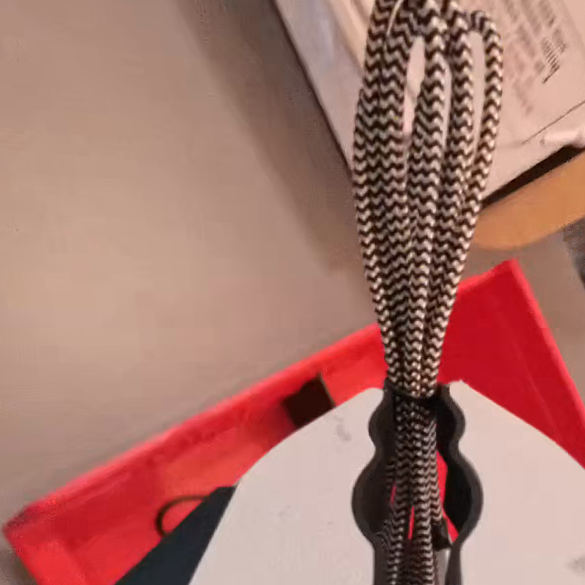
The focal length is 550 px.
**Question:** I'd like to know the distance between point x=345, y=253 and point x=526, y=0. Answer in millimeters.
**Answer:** 181 millimeters

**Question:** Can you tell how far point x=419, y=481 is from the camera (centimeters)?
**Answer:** 12.9 centimeters

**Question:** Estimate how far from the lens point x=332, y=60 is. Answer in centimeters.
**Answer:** 44.7 centimeters

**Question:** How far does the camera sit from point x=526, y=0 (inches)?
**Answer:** 11.4 inches

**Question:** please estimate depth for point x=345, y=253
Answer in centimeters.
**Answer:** 40.8 centimeters

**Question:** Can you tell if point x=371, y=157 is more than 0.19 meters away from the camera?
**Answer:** no

